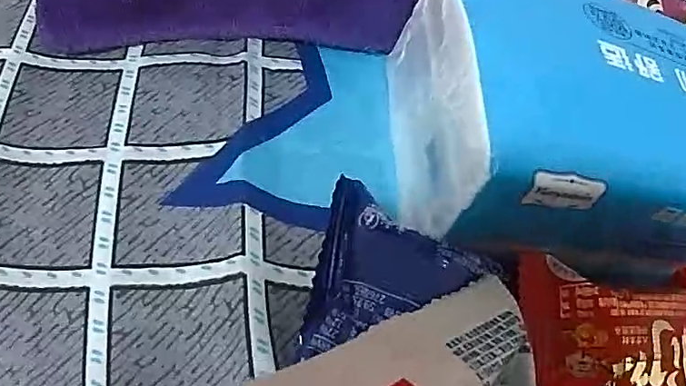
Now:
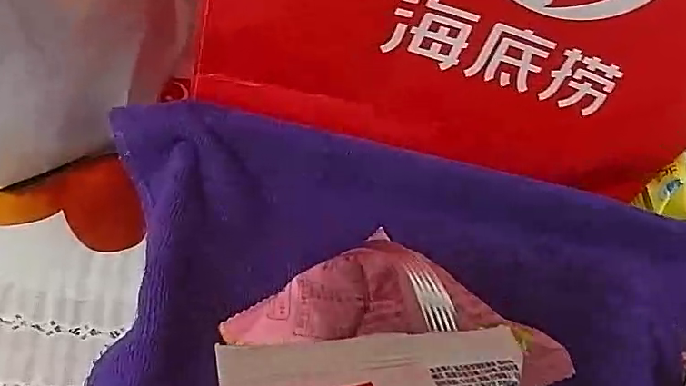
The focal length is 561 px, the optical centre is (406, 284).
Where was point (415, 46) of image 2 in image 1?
out of view
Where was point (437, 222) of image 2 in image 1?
out of view
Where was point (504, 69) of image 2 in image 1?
out of view
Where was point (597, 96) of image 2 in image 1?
out of view
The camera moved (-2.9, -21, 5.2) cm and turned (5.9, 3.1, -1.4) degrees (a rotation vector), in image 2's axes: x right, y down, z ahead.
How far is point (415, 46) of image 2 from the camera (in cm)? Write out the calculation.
In image 1: out of view, so can't triangulate
Depth: about 19.1 cm
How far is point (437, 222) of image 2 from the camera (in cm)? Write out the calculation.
In image 1: out of view, so can't triangulate
Depth: about 24.4 cm
